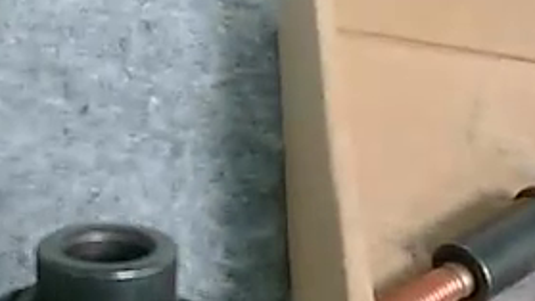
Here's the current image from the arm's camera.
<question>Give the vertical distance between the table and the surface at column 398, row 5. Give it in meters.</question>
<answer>around 0.015 meters</answer>
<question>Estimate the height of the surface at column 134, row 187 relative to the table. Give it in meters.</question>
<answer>around 0.000 meters</answer>
